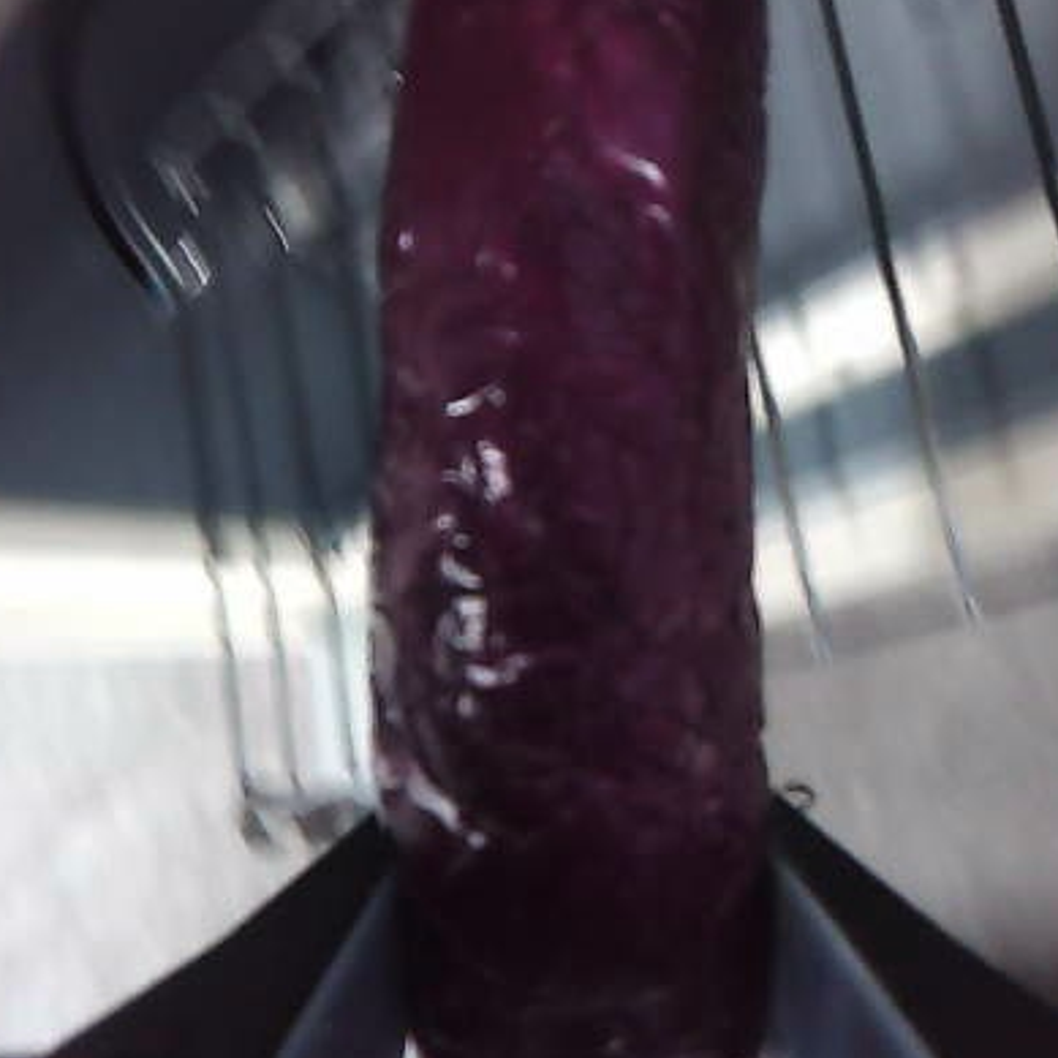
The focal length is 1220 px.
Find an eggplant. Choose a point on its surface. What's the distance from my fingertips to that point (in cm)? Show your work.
Where the fingertips would meet: at (602, 883), depth ≈ 12.3 cm
Eggplant: at (572, 512), depth ≈ 9.5 cm
Ahead = object depth - fingertip depth = 9.5 - 12.3 = -2.8 cm
Right of the fingertips ≈ -0.3 cm
Down from the fingertips ≈ -3.6 cm
Total distance = √(ahead² + right² + down²) = √((-2.8)² + (-0.3)² + (-3.6)²) = 4.6 cm
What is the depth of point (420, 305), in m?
0.098
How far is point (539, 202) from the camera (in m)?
0.094
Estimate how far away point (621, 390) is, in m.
0.095
